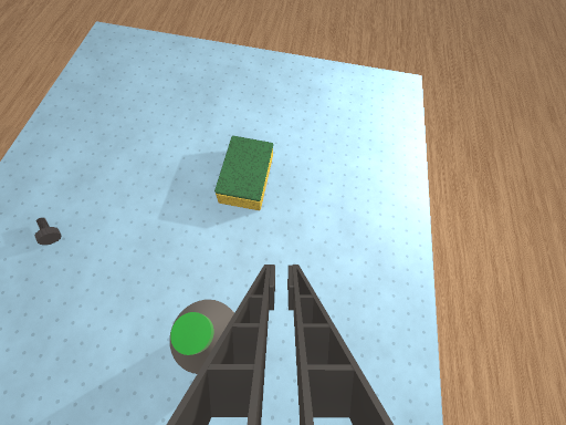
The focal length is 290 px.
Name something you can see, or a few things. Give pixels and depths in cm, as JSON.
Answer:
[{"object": "bolt", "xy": [46, 232], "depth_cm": 40.9}, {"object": "sponge", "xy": [244, 173], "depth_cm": 45.4}, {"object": "bottle", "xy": [198, 332], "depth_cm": 21.9}]

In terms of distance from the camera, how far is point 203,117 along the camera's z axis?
1.788 ft

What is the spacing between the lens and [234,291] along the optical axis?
1.372ft

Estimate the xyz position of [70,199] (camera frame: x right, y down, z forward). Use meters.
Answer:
(-0.339, -0.020, 0.461)

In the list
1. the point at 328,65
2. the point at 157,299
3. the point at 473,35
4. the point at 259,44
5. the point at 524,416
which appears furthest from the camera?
the point at 473,35

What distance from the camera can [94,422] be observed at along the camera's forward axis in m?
0.346

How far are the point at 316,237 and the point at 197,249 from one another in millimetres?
186

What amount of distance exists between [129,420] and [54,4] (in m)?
2.549

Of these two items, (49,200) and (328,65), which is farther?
(328,65)

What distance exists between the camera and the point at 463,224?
1.399 m

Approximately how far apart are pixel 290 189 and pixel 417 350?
0.302m

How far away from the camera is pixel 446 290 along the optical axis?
1259mm

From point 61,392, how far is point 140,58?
0.593 m

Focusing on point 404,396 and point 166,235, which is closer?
point 404,396

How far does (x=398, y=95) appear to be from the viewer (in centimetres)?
60.1

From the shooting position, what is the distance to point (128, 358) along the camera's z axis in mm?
376

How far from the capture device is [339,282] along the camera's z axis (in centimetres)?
43.3

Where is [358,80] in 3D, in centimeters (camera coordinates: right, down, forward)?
(16.0, -28.0, 61.2)
